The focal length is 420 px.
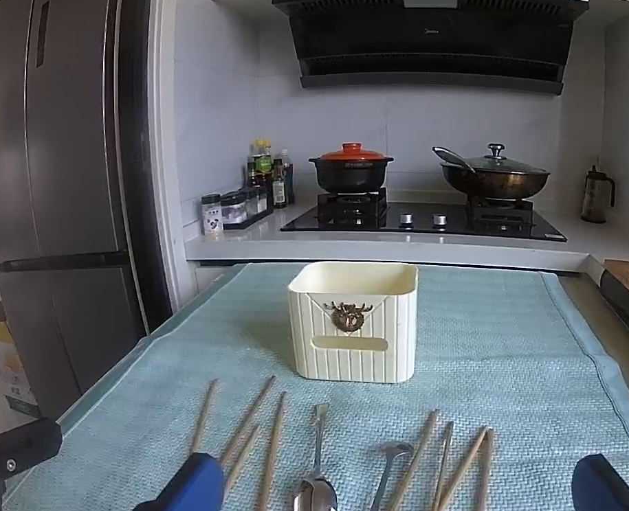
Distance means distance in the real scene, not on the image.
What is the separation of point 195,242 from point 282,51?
82.9 centimetres

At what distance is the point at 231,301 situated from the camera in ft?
2.757

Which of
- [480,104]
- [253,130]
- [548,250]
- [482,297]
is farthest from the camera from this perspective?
[253,130]

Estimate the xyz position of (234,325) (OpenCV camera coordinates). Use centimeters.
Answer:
(-14.4, 12.0, 73.2)

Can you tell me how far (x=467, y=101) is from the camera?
133.8cm

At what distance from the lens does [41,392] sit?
4.908 ft

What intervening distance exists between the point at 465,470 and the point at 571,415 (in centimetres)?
17.2

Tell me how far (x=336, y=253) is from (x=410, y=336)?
51.3 cm

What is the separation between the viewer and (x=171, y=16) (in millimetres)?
933

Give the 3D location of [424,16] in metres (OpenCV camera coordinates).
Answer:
(0.292, -0.755, 1.127)

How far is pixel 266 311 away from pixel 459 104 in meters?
1.029

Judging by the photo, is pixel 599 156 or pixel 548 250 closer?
pixel 548 250

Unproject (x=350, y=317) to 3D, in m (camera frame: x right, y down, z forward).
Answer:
(0.043, 0.075, 0.504)

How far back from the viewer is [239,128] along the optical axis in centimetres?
140.4

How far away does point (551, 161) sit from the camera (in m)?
1.299

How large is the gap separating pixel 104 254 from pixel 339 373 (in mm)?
909

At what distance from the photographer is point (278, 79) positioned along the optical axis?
1.498 meters

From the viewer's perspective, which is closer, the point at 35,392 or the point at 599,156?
the point at 599,156

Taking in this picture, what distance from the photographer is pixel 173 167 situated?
3.438ft

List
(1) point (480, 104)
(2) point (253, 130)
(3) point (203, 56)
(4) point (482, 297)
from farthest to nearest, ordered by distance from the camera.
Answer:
1. (2) point (253, 130)
2. (1) point (480, 104)
3. (3) point (203, 56)
4. (4) point (482, 297)

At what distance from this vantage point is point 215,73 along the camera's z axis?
3.979 ft

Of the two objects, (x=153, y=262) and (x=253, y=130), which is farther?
(x=253, y=130)

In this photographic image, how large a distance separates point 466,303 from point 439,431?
37.3 cm
